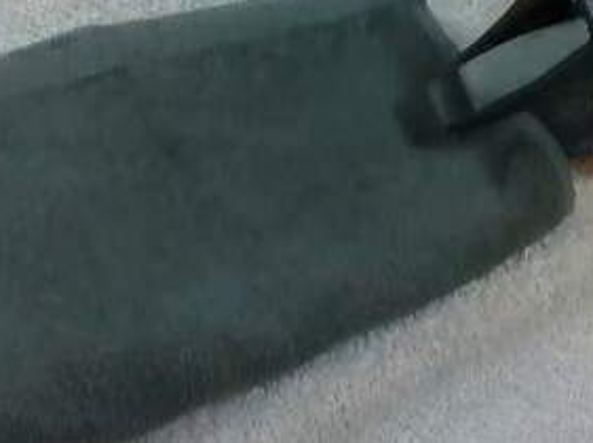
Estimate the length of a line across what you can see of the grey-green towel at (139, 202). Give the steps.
Real size ≈ 12.2 cm
Edges: (96, 28), (190, 405)
Size in pixels = √((190 − 96)² + (405 − 28)²) = 389 px
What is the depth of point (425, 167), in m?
0.450
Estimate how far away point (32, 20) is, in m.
0.402
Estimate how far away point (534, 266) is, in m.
0.464
